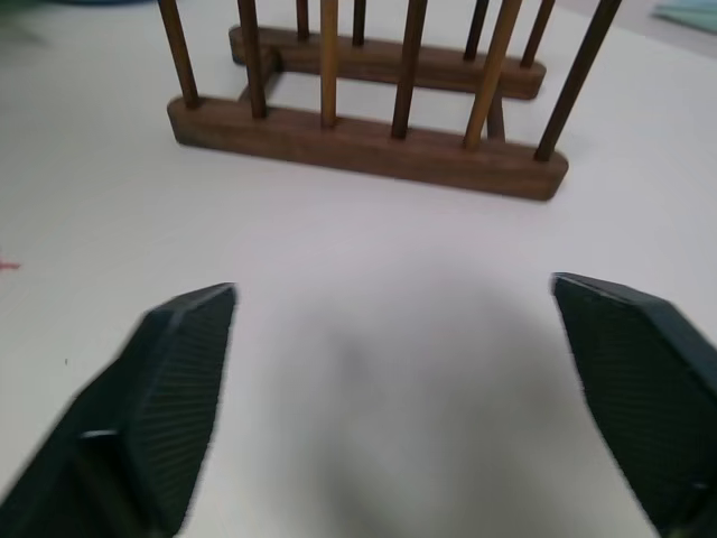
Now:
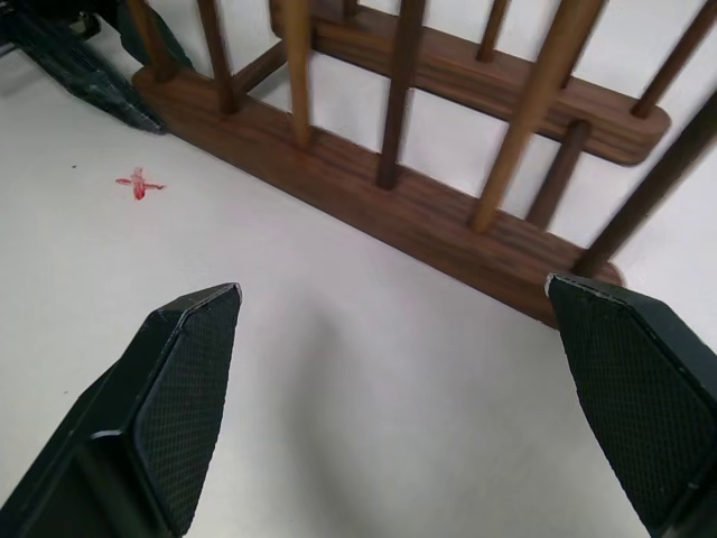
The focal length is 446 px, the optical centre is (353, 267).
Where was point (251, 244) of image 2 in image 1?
[101, 312]
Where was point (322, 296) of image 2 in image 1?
hidden
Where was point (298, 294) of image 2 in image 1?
hidden
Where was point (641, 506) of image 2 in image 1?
on the gripper
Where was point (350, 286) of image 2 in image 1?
hidden
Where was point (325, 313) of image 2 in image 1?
hidden
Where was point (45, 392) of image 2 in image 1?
out of view
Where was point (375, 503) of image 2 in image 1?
out of view
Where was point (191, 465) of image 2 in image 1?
on the gripper
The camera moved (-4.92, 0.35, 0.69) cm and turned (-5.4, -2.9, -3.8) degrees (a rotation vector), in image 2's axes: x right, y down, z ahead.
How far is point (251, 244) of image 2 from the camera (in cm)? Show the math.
Match in image 1: (101, 312)
Lens distortion: small
Without the rotation = (101, 312) rotated by (5.4, 2.9, 3.8) degrees = (130, 254)
Disparity in x = 130 − 251 = -121 px
Pixels from centre = 130 − 353 = -223 px
Depth = (focal length × move right − pixels from centre × move ahead) / disparity = (446 × (-4.92) − (-223) × 0.69) / (-121) = (-2194.32 − (-153.87)) / (-121) = -2040.45 / (-121) = 16.9 cm
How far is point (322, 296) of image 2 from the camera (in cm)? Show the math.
Match in image 1: hidden, so can't triangulate
Estimated depth ≈ 15.3 cm
